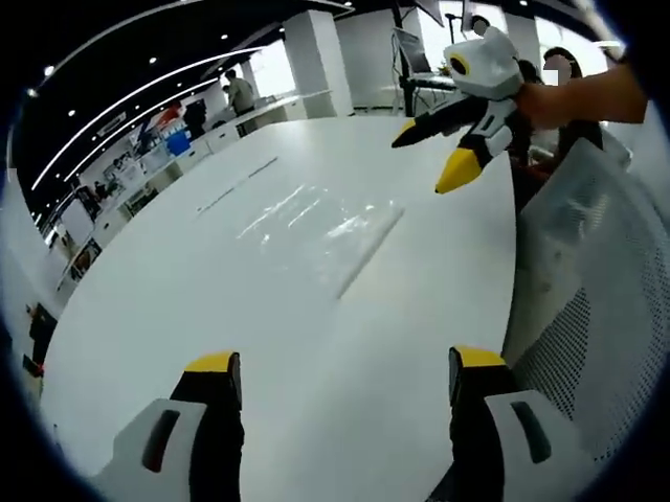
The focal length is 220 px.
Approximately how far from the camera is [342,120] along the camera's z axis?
2.547 feet

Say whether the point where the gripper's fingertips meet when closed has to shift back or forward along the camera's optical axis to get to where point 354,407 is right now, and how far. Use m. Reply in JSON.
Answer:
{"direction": "forward", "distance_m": 0.021}

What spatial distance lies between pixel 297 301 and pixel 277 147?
0.60 m

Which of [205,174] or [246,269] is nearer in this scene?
[246,269]

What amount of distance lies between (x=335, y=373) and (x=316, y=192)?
0.979ft

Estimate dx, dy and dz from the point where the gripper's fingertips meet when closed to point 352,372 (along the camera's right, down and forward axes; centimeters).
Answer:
(1.2, 5.1, 4.3)

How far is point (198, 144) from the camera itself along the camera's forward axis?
1.76 metres

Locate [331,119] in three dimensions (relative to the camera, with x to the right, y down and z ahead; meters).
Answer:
(-0.043, -0.571, 0.832)

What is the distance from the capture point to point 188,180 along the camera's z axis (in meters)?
0.69

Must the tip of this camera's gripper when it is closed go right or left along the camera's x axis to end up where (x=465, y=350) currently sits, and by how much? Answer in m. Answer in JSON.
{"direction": "right", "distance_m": 0.065}

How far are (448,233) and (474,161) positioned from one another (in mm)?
124

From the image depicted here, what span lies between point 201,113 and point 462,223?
4.39 meters

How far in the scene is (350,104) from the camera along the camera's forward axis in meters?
3.77

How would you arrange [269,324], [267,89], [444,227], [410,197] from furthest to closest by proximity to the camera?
1. [267,89]
2. [410,197]
3. [444,227]
4. [269,324]

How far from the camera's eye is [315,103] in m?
3.33

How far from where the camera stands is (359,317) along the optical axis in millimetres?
203

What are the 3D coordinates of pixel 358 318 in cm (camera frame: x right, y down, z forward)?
(1.6, 6.2, 20.3)

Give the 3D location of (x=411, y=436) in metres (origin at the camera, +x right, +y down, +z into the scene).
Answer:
(0.054, 0.140, 0.118)

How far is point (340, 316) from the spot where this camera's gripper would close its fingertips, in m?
0.09

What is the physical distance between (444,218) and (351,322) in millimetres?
189

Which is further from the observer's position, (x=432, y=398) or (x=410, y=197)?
(x=410, y=197)

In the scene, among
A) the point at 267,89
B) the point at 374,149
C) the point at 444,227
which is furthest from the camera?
the point at 267,89

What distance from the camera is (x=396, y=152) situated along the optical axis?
459mm

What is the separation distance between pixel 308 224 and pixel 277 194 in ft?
0.45

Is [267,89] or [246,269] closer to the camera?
[246,269]

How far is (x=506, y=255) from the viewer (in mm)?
214

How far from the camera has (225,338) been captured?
0.21 m
